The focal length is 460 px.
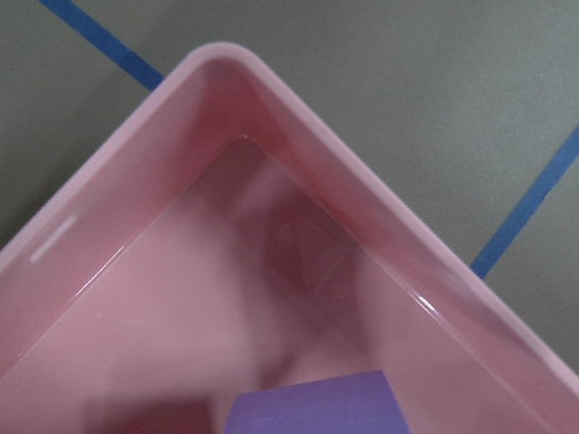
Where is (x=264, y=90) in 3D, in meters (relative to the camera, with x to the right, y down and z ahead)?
(-0.007, -0.037, 0.136)

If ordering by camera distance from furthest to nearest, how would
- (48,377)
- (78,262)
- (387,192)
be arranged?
(48,377)
(78,262)
(387,192)

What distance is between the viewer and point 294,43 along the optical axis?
23.3 centimetres

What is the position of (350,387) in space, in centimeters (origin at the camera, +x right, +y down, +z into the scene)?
(2.3, 6.4, 17.4)

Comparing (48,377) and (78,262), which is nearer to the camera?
(78,262)

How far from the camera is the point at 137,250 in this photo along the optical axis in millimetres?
233

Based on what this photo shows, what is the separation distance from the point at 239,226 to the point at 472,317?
11.6cm

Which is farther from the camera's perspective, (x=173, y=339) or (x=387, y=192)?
(x=173, y=339)

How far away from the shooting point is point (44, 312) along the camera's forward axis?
20.5 centimetres

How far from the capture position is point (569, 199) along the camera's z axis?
0.793 feet

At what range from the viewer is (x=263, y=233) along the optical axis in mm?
235

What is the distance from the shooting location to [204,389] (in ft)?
0.775

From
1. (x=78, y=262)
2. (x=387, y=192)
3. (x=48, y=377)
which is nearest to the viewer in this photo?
(x=387, y=192)

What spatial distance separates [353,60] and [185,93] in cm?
12.2

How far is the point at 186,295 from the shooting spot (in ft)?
0.768

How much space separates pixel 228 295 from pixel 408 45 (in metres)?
0.157

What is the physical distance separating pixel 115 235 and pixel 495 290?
19.0cm

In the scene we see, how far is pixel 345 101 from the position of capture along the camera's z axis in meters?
0.235

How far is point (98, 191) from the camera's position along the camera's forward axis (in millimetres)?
144

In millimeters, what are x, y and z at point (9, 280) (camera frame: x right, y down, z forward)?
(-86, 20, 141)

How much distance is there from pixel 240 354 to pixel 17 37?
0.193m

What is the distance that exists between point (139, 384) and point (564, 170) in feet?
0.804

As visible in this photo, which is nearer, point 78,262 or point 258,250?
point 78,262
